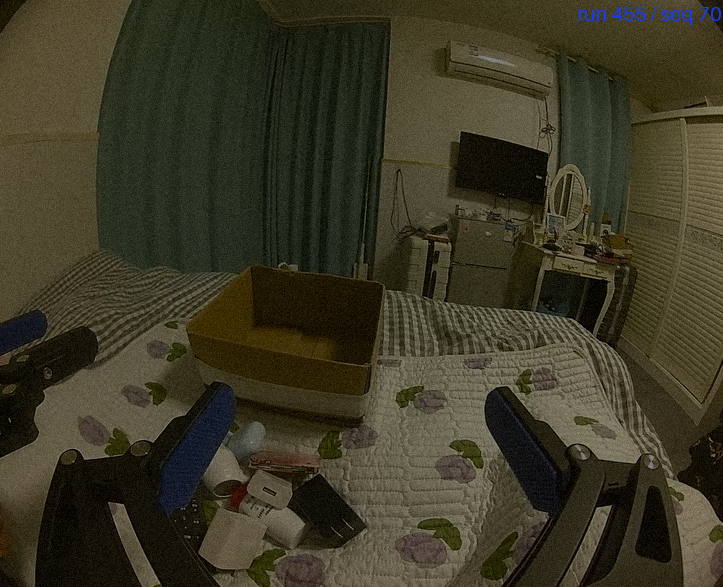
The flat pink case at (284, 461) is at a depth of 0.27 m.
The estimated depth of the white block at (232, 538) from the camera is 0.18 m.
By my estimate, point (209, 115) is 1.33 m from the camera.
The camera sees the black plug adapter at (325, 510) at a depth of 0.21 m.
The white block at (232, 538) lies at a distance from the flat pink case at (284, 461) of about 0.11 m.
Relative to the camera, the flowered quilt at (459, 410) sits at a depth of 0.37 m.
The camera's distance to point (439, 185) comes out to 2.10 m.
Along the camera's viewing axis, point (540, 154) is 1.85 m out.
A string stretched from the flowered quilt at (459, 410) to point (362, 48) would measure 2.63 m.
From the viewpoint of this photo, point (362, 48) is 1.85 m away.
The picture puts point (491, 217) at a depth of 1.84 m.
